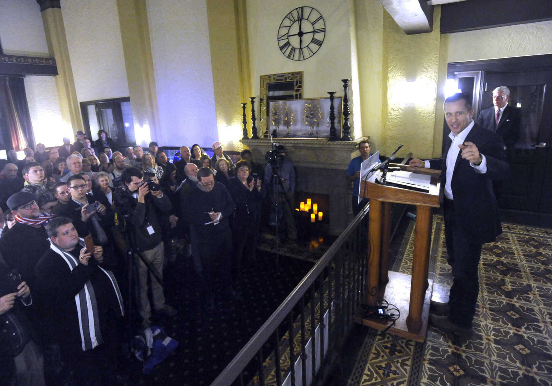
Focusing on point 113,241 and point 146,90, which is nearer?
point 113,241

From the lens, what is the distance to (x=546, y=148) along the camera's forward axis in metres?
4.22

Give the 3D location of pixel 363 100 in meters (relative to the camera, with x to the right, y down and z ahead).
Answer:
(1.48, -1.56, 5.27)

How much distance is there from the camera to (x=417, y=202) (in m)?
1.88

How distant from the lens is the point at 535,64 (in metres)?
4.11

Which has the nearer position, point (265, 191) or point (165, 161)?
point (265, 191)

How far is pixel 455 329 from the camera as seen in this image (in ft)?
7.49

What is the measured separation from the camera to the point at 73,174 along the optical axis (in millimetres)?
3928

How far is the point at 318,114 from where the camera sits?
5270 millimetres

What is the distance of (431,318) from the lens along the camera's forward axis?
2383 millimetres

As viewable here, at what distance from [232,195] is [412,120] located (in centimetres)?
315

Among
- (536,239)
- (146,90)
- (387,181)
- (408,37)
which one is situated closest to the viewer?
(387,181)

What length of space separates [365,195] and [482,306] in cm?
152

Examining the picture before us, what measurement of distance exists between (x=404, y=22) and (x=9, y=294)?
191 inches

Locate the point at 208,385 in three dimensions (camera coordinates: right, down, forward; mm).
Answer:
(-519, 1476, 2383)

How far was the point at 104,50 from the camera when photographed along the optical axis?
823 cm

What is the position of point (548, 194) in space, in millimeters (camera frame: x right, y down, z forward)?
(3738, 24, 4270)

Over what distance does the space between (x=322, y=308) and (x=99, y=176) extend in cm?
282

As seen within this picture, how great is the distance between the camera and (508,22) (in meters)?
4.05

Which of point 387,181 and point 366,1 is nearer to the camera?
point 387,181

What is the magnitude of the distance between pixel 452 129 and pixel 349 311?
1436 millimetres

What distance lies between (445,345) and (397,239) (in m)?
2.05

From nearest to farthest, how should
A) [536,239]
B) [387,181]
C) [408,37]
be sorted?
[387,181] < [536,239] < [408,37]
